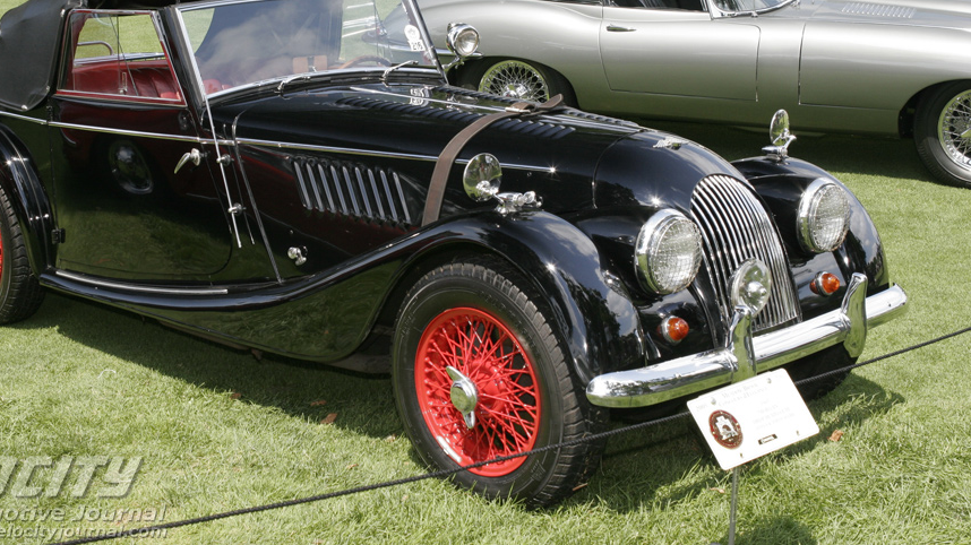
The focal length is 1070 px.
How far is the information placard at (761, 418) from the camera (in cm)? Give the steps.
Endpoints: (704, 437), (802, 397)
Physical size ≈ 28.6 cm
Size in the image = √((802 − 704)² + (437 − 397)²) = 106 px
Distance = focal length × physical size ÷ size in the image = 1070 × 28.6 ÷ 106 = 288.7 cm
